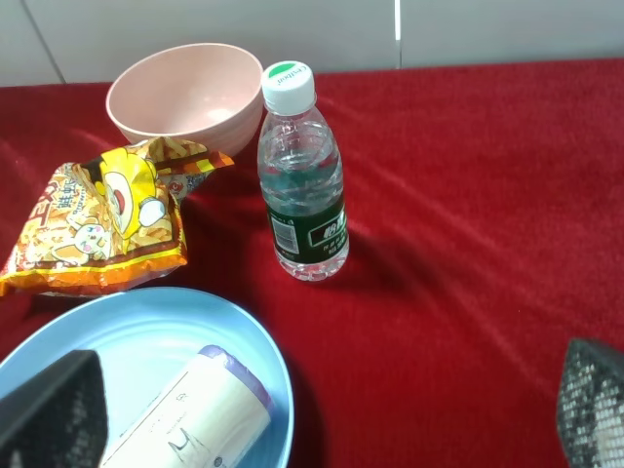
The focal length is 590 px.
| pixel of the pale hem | pale hem not visible |
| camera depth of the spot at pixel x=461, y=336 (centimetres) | 40.1 |
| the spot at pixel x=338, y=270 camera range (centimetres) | 45.2 |
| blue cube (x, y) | no blue cube visible |
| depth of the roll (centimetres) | 32.2 |
